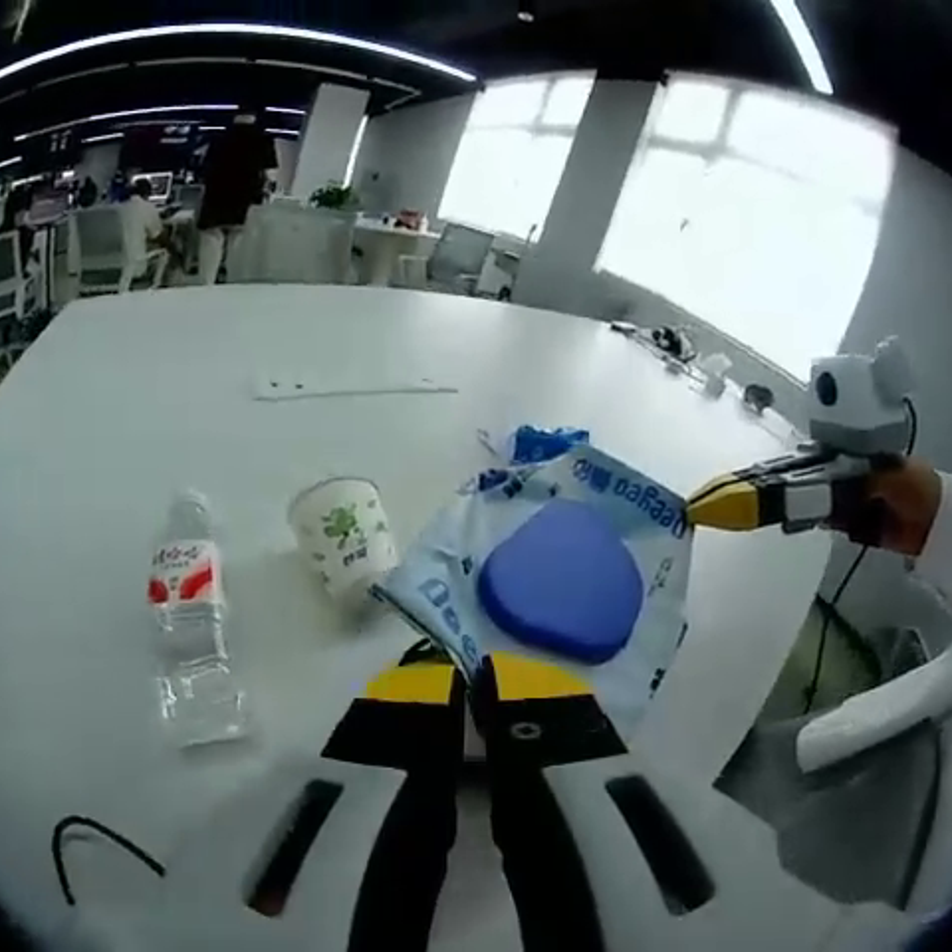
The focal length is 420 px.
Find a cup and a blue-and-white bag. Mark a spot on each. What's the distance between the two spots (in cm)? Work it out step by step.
Cup: pixel (342, 536), depth ≈ 25.9 cm
Blue-and-white bag: pixel (552, 576), depth ≈ 16.8 cm
Difference across the image ≈ 11.8 cm
Depth difference = 25.9 - 16.8 = 9.1 cm
Total distance = √(difference across the image² + depth difference²) = √(11.8² + 9.1²) = 14.9 cm
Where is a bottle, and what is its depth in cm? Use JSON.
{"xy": [189, 615], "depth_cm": 17.9}
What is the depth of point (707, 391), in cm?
120.6
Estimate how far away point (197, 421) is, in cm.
38.9
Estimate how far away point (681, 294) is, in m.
2.220
